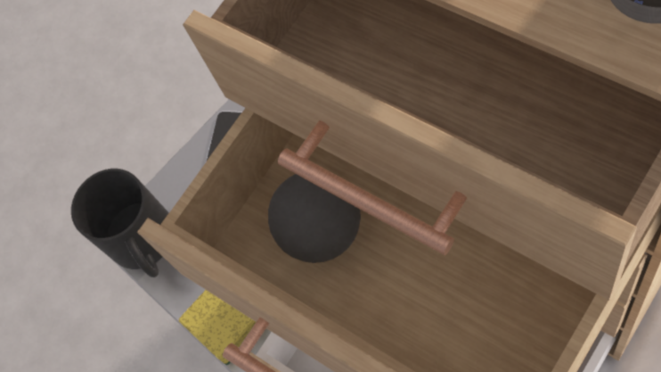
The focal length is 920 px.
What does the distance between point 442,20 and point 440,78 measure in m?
0.046

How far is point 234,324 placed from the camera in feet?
3.209

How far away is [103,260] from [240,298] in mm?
1331

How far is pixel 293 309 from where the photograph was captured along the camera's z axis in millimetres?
575

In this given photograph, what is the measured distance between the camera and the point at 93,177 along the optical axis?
1.010m

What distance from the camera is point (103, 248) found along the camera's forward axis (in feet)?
3.284

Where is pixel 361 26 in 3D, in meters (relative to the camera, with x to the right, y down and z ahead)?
(0.021, -0.110, 0.636)

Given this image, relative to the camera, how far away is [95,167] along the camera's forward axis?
6.391 feet

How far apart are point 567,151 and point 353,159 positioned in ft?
0.434

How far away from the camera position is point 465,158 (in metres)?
0.482

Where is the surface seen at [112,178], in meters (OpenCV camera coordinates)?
(-0.244, -0.008, 1.026)

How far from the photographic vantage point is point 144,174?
1919 mm

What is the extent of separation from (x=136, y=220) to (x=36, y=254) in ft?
3.288

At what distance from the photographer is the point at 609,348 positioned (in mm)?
905

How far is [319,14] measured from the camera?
64.6 cm

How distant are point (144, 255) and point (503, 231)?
58.9cm

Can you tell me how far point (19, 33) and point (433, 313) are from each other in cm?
174.3

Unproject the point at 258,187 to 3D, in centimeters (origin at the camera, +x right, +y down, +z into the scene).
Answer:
(-5.6, 0.1, 71.6)
